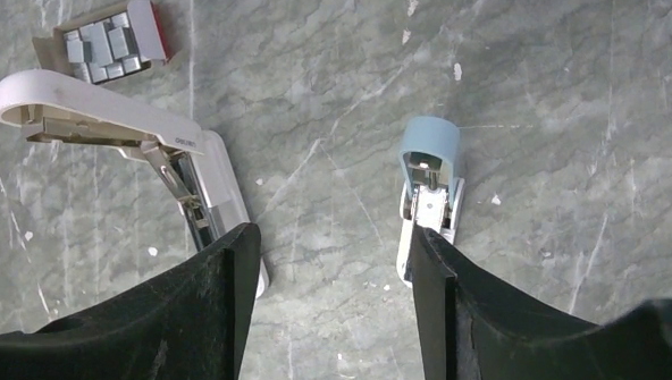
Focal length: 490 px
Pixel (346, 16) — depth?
25.5 centimeters.
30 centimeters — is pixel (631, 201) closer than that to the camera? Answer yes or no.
Yes.
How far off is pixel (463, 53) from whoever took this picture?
23.8 centimeters.
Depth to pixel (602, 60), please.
21.8 centimeters.
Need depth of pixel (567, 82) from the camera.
22.5 centimeters.
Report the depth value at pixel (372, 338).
29.1 centimeters.
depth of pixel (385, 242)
27.5 centimeters.
